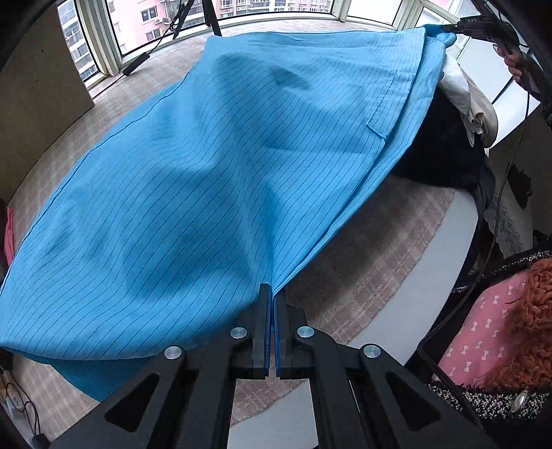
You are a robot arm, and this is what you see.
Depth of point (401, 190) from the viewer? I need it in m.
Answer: I'd estimate 0.250 metres.
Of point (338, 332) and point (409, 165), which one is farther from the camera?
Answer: point (409, 165)
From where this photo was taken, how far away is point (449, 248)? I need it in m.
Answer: Looks like 0.232 metres.
